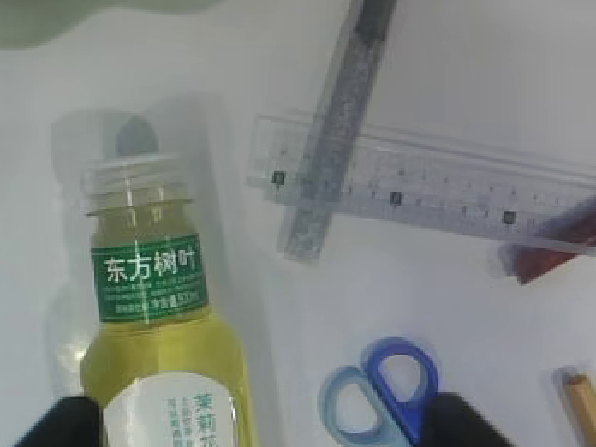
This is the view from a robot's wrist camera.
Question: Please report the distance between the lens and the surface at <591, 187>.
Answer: 38.1 cm

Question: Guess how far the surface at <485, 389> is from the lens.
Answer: 37.7 cm

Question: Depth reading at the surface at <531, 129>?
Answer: 37.6 cm

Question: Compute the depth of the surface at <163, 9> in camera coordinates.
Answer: 33.8 cm

